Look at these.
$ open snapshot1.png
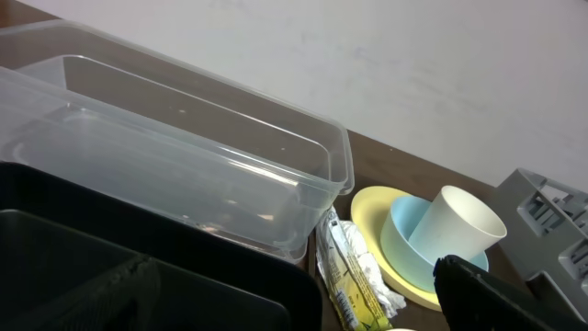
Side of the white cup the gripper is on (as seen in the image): left
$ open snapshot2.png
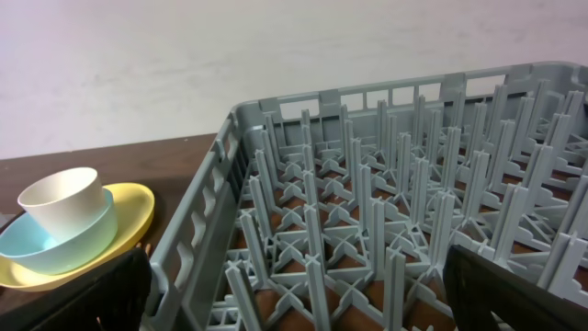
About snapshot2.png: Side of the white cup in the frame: left.
